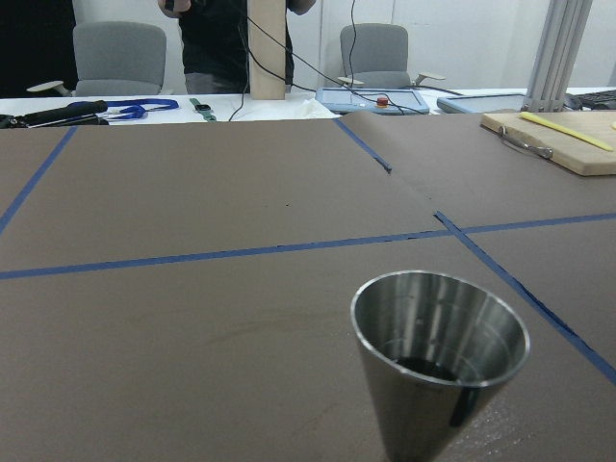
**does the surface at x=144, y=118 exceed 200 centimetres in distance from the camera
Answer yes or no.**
no

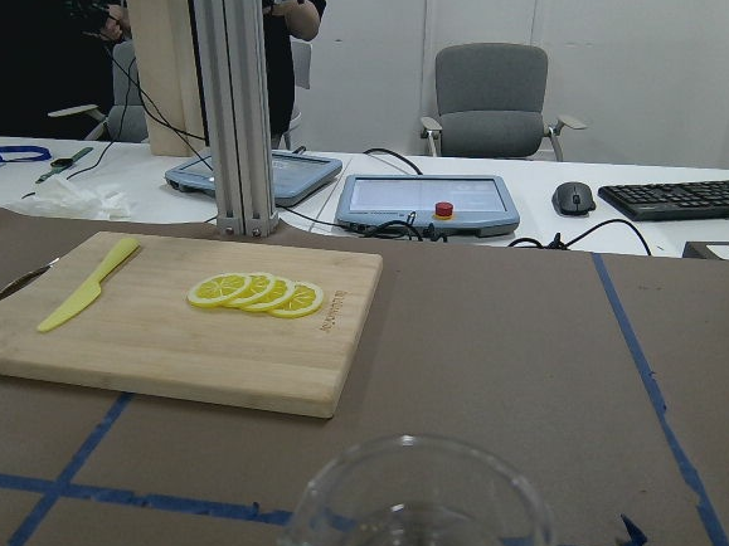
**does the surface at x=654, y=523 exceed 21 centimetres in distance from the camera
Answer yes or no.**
yes

